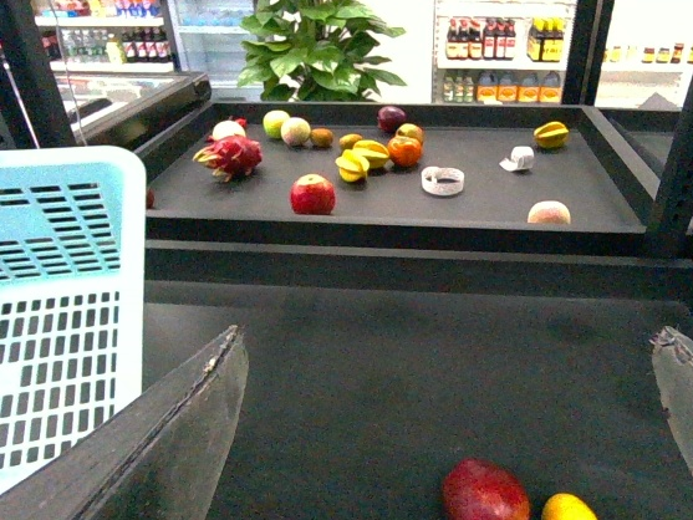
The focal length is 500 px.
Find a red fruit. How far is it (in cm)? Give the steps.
Location: (484, 492)
Opposite edges: (442, 488), (523, 488)
Apparent span = 523 - 442 = 81 px
True span ≈ 8.0 cm
Depth = focal length · true span / apparent span = 500 · 8.0 / 81 = 49.4 cm
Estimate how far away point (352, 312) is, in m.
0.78
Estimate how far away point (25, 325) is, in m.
0.47
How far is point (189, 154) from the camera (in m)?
1.32
